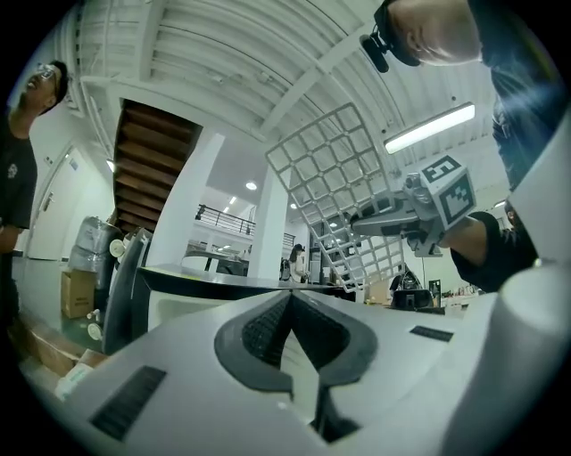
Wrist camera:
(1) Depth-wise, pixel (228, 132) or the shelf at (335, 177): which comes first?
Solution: Pixel (228, 132).
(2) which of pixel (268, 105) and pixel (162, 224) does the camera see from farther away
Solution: Pixel (268, 105).
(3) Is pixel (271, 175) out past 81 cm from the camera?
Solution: Yes.
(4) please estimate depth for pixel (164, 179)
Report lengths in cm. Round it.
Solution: 154 cm.
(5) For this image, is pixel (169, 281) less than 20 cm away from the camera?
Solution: Yes.
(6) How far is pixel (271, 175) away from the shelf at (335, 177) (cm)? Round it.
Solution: 132 cm.
